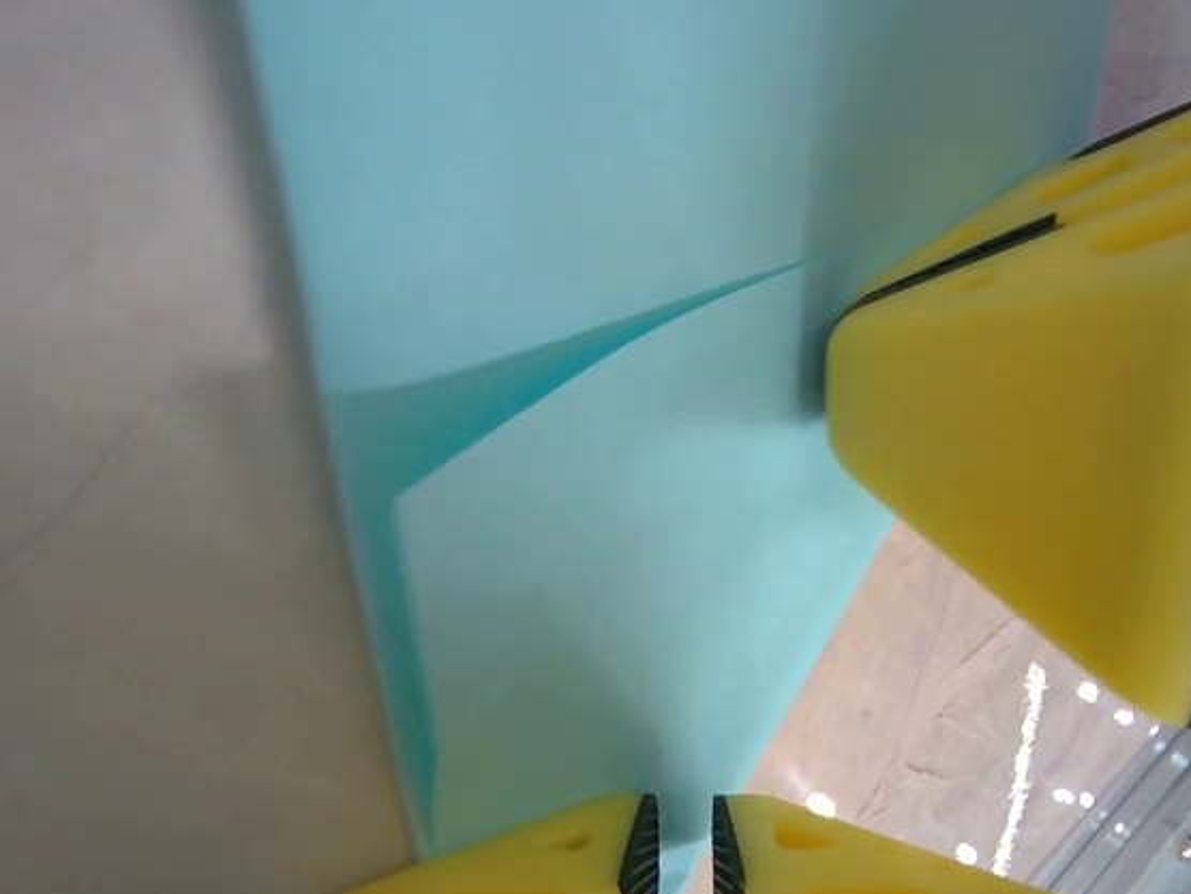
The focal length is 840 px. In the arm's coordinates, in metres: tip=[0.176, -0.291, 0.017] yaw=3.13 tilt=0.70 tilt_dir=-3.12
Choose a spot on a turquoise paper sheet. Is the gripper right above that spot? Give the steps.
Turquoise paper sheet: at (588, 224)
Going straight down, the gripper lands at: (662, 820)
Offset right in the picture ≈ -0.007 m
Offset up in the picture ≈ 0.065 m
Picture right, in the arm's axes = (cos(yaw), sin(yaw)) = (cos(3.13), sin(3.13)) = (-1.000, 0.012)
Picture up, in the arm's axes = (-sin(yaw), cos(yaw)) = (-0.012, -1.000)
Move = offset right * picture right + offset up * picture up = -0.007 * (-1.000, 0.012) + 0.065 * (-0.012, -1.000) = (0.006, -0.065) m
Target = tip + move = (0.176, -0.291) + (0.006, -0.065) = (0.182, -0.356) m
Length of the move = sqrt(0.006^2 + (-0.065)^2) = 0.065 m
Lined up (within 0.02 m)? 0.065 >= 0.02, so no
